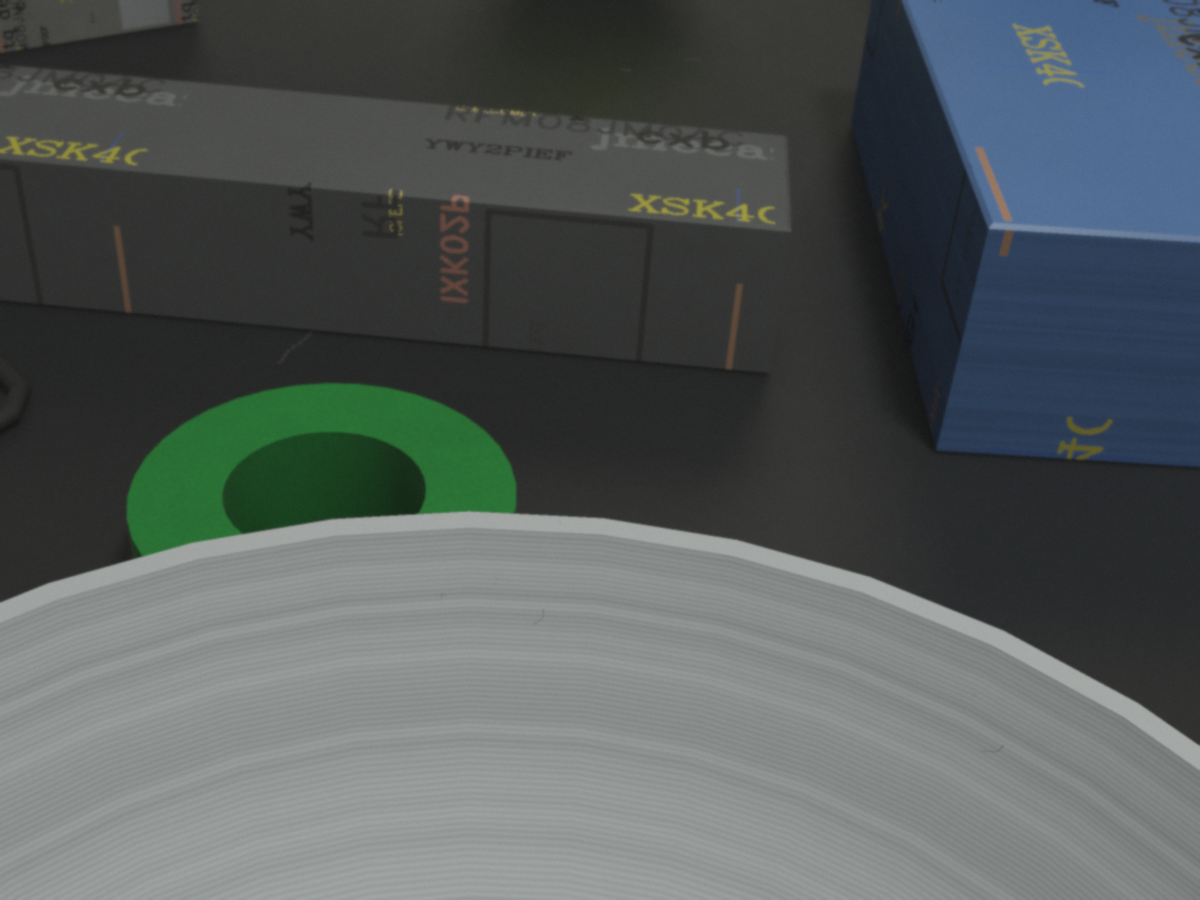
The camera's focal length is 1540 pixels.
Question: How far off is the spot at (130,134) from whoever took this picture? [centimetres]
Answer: 31.0 centimetres.

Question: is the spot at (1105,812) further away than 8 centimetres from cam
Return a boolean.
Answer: True

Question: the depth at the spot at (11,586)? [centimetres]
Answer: 25.1 centimetres.

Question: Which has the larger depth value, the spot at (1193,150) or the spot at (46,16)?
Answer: The spot at (46,16).

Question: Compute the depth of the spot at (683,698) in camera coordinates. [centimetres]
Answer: 18.6 centimetres.

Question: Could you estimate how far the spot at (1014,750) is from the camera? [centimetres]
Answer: 17.2 centimetres.

